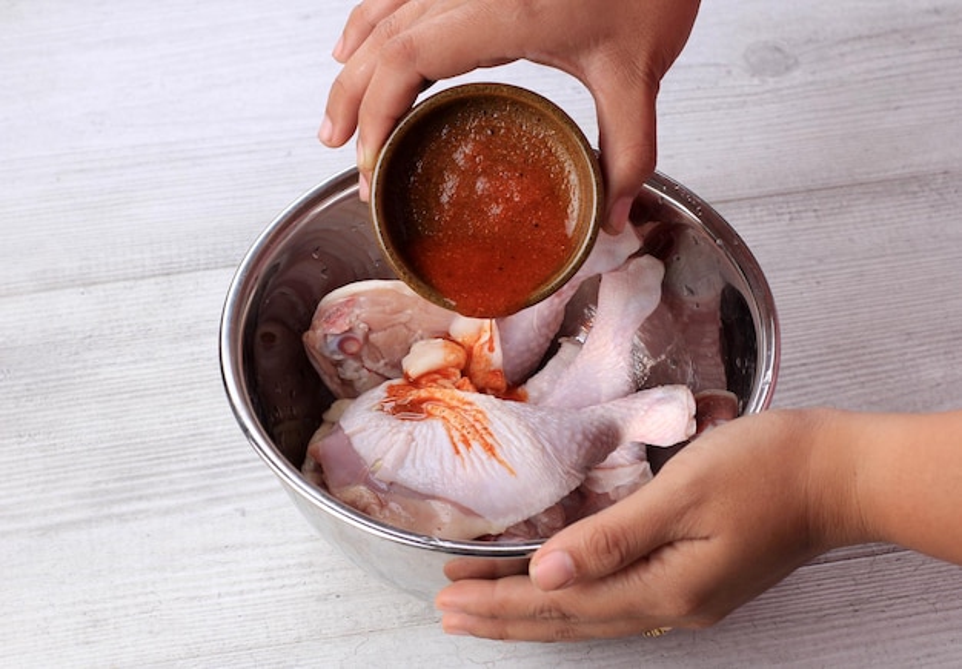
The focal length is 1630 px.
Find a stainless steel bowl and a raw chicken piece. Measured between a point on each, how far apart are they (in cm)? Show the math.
Stainless steel bowl: at (349, 252), depth ~ 66.6 cm
Raw chicken piece: at (478, 452), depth ~ 60.9 cm
Difference in the image plane ~ 9.4 cm
Depth difference = 66.6 - 60.9 = 5.7 cm
Distance = sqrt(difference in the image plane**2 + depth difference**2) = sqrt(9.4**2 + 5.7**2) = 11.0 cm
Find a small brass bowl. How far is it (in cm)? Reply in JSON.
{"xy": [487, 197], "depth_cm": 58.2}
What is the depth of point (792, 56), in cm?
82.3
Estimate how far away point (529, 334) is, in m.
0.662
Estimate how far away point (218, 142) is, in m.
0.782
